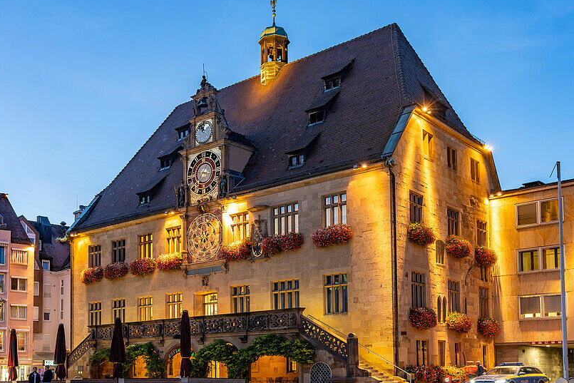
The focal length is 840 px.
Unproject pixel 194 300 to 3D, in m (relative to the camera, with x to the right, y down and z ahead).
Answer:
(-5.15, 6.06, 46.88)

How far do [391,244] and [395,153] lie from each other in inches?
167

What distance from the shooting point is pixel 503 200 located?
46614mm

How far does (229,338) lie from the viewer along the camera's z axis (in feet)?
134

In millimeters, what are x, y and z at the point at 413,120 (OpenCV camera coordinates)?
(6135, -3417, 40980)

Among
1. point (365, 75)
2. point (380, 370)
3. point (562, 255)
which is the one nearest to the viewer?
point (562, 255)

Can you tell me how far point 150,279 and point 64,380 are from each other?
979cm

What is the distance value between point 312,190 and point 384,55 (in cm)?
913

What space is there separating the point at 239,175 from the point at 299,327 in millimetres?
11546

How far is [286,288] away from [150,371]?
888 centimetres

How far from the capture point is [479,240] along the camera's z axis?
149 ft

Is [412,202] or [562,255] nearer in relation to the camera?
[562,255]

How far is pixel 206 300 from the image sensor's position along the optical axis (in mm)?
46775

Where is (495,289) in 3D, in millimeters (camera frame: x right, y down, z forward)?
(11080, 5198, 45422)

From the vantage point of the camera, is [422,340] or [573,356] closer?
[422,340]

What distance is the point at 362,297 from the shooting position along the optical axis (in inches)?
1530

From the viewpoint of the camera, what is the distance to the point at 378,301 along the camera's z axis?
3818 centimetres

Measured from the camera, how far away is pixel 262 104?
51.4 metres

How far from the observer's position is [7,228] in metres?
72.2

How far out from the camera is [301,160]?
43.2 metres

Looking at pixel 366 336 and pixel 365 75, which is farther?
pixel 365 75

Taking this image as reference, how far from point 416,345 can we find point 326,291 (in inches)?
198

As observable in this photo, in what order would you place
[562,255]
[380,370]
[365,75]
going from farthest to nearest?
[365,75] → [380,370] → [562,255]
